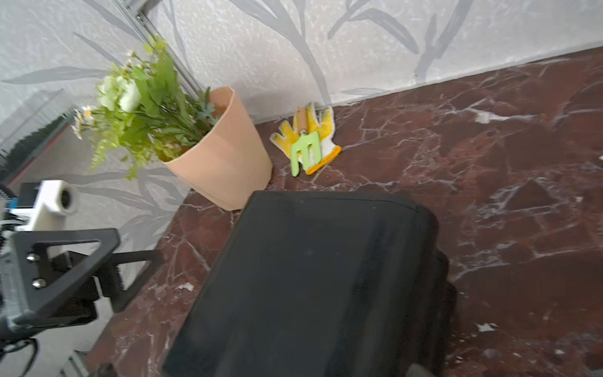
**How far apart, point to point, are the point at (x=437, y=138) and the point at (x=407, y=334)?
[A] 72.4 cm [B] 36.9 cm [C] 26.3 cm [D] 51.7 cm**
[B] 36.9 cm

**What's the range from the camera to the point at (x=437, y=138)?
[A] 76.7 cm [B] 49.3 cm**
[B] 49.3 cm

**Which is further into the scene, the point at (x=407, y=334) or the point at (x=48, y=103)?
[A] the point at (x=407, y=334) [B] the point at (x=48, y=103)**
[B] the point at (x=48, y=103)

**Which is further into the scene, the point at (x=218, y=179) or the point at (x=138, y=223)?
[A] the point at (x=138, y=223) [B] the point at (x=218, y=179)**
[A] the point at (x=138, y=223)

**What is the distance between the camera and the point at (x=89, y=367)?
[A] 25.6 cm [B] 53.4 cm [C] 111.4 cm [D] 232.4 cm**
[B] 53.4 cm

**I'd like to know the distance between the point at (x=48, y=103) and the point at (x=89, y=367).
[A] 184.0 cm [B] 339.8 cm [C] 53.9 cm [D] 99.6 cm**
[C] 53.9 cm

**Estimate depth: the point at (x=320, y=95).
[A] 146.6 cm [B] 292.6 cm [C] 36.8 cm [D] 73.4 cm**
[D] 73.4 cm

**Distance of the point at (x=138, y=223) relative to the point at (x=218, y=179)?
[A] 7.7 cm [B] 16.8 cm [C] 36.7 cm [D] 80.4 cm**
[C] 36.7 cm

